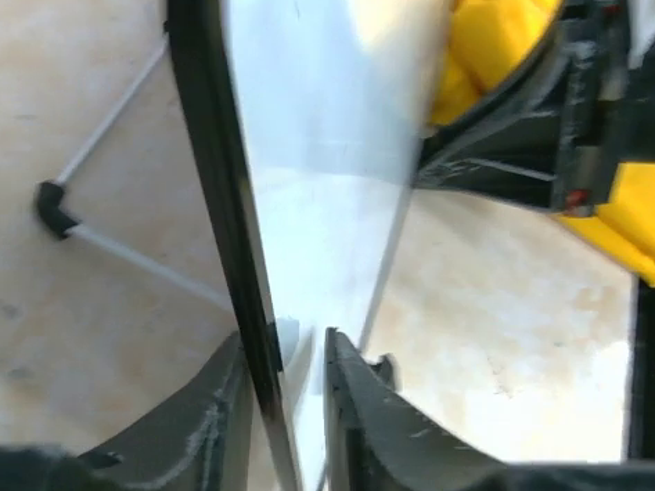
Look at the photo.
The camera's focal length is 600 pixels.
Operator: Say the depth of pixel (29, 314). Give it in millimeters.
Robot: Depth: 218 millimeters.
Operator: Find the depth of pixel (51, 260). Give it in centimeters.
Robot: Maybe 23 centimeters.
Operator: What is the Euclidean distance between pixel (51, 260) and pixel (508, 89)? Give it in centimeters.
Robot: They're about 23 centimeters apart.
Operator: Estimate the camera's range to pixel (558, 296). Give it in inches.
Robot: Somewhere near 15 inches.
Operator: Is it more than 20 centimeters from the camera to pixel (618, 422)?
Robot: yes
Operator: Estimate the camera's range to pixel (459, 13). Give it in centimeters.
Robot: 39 centimeters or so.
